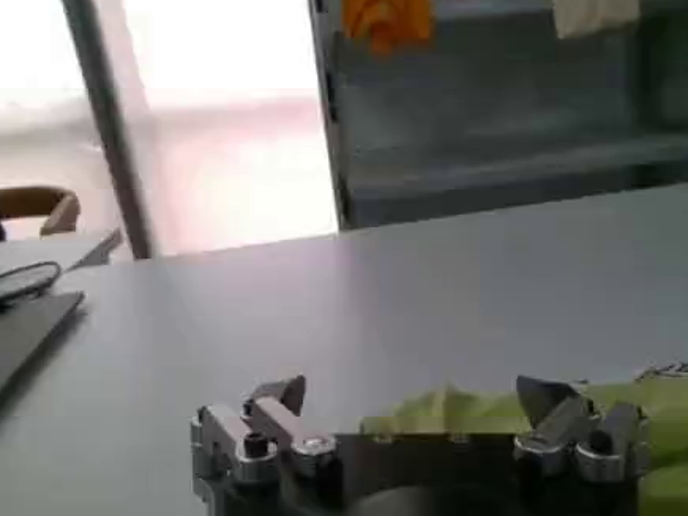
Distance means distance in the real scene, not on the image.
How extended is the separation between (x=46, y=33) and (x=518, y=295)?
5.647 ft

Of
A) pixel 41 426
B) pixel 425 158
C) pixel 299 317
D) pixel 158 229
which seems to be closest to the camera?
pixel 41 426

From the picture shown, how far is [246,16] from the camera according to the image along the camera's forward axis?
156.0 centimetres

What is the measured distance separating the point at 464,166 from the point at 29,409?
3.374 feet

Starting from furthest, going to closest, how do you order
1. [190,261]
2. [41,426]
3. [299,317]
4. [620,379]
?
[190,261] > [299,317] > [41,426] > [620,379]

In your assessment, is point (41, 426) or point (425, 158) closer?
point (41, 426)

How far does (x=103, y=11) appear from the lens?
157.8 cm

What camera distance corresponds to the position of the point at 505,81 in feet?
4.742

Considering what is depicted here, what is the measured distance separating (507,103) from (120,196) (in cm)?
124.3

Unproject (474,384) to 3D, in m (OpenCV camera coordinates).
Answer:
(0.079, 0.076, 0.310)

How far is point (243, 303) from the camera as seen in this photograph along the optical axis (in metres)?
0.479

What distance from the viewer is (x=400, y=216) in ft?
5.000

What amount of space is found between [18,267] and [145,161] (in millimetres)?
1108

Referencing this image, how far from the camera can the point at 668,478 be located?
0.220 metres

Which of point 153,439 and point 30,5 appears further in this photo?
point 30,5

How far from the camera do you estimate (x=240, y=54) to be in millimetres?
1596

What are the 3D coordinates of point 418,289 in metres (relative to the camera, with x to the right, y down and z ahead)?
(0.066, 0.028, 0.454)

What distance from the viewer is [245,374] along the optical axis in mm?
362

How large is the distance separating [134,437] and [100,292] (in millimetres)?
286

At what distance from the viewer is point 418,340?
0.371m

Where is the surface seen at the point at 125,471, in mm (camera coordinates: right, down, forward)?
(-116, 114, 285)

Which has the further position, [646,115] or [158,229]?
[158,229]

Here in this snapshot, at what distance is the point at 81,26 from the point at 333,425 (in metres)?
1.686
